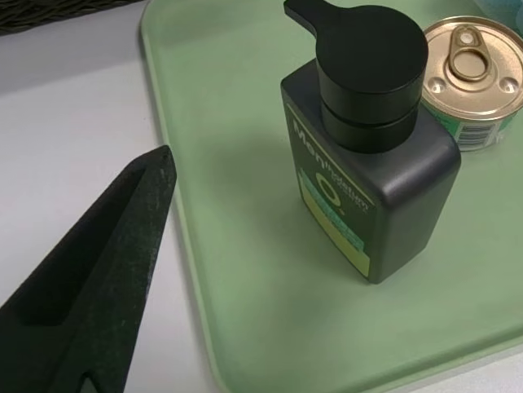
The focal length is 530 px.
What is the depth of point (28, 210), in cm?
27.7
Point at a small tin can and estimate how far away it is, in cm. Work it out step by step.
Position in the image: (480, 75)
Opposite edges: (477, 149), (482, 18)
Apparent span = sqrt((482 - 477)^2 + (149 - 18)^2) = 131 px
Real span ≈ 7.1 cm
Depth = focal length * real span / apparent span = 530 * 7.1 / 131 = 28.7 cm
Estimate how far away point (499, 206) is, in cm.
27.3
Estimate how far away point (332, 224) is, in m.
0.234
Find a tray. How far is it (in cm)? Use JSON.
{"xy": [320, 337], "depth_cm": 24.4}
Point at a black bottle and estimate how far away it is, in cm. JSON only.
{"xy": [375, 150], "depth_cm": 16.9}
